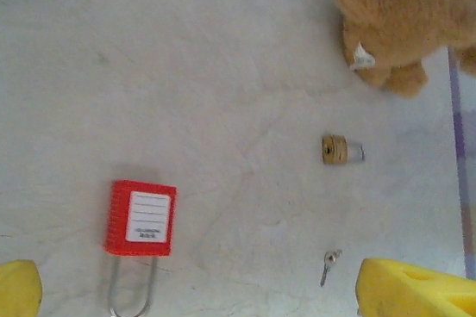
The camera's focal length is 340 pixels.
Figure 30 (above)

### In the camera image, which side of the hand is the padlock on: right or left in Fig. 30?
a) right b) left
b)

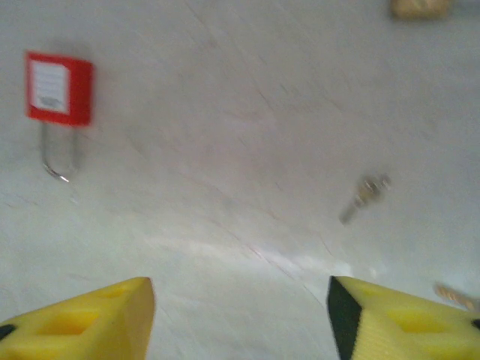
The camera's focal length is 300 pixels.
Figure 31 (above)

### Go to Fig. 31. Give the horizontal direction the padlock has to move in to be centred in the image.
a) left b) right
b)

